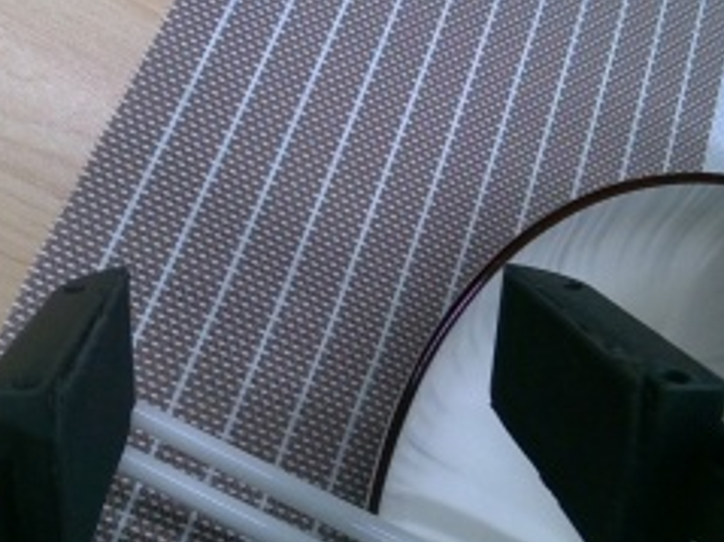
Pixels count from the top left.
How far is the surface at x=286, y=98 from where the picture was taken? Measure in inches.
6.2in
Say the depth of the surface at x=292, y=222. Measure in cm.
15.2cm
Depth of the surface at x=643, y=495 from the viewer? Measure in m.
0.073m
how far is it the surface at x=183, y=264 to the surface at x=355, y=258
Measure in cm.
4.1cm
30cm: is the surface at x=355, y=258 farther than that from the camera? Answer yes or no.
no
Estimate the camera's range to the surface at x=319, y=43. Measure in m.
0.164m
